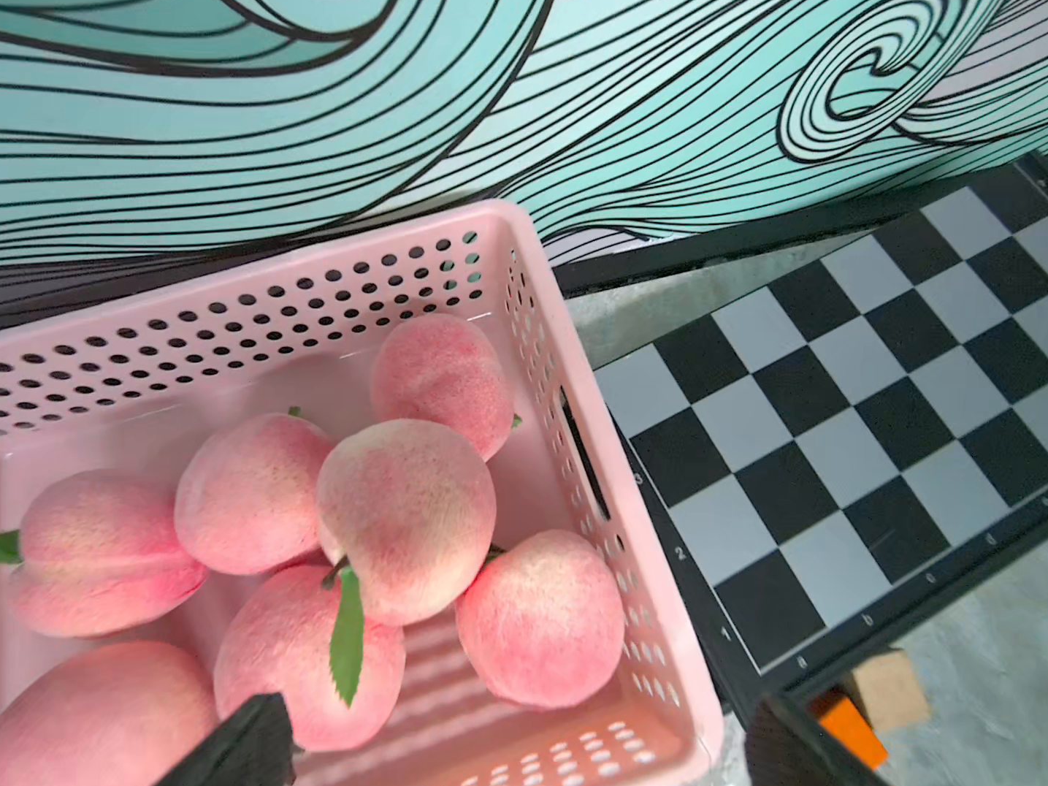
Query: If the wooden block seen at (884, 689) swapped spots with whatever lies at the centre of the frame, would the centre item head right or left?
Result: Right.
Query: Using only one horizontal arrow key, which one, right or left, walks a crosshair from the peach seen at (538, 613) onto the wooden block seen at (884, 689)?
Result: Right.
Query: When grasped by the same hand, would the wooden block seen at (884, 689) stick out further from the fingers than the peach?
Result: No.
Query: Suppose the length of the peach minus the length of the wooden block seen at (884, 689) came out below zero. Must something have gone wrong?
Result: Yes.
